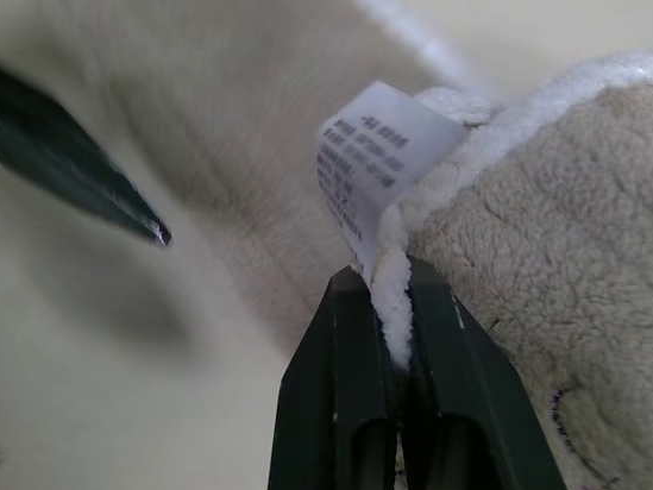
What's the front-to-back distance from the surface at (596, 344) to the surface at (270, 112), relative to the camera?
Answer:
about 2.5 in
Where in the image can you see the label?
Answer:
(374, 158)
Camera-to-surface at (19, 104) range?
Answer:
about 4.2 in
